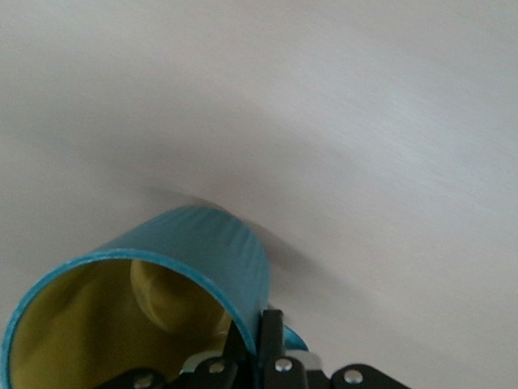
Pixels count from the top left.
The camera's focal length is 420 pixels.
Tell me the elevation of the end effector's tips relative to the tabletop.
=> Approximately 2.8 inches.
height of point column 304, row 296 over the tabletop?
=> Approximately 0.0 inches.
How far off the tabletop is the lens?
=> Approximately 9.0 inches.
